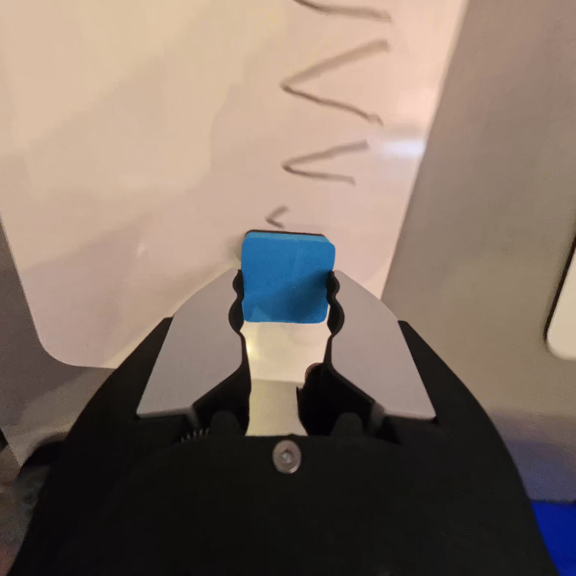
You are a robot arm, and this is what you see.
How far back from the lens is the surface at (381, 8)? Reply in plain English. Estimated at 10.9cm.
What is the Euclidean distance between the whiteboard located at (140, 156) and the blue eraser located at (285, 280)? Reply in plain English. Approximately 10.0cm.
Which one is closer up, the whiteboard located at (140, 156) or the surface at (393, 332)? Reply in plain English. The surface at (393, 332) is nearer.
how far apart the surface at (166, 284) and the surface at (9, 516)
Reply in plain English. 29.4cm or so.
So how far away from us is the blue eraser located at (285, 280) in this picture? Reply in plain English. Depth: 13.3cm.
Work out how far the surface at (160, 200) is from the camera's viewpoint. Reply in plain English. About 13.5cm from the camera.
